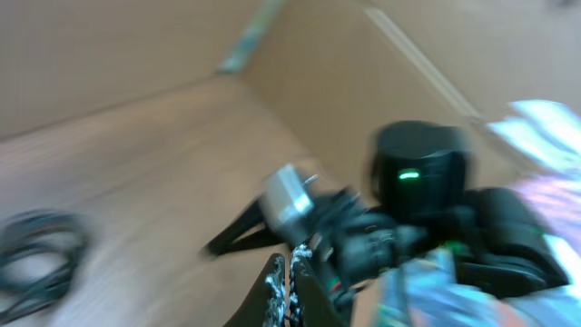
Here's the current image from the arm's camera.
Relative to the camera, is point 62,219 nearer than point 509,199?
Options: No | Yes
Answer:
No
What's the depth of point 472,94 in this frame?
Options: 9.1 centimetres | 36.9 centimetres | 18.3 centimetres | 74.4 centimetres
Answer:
74.4 centimetres
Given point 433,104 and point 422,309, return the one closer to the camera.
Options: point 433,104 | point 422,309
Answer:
point 433,104
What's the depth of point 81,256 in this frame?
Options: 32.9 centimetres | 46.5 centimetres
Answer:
46.5 centimetres
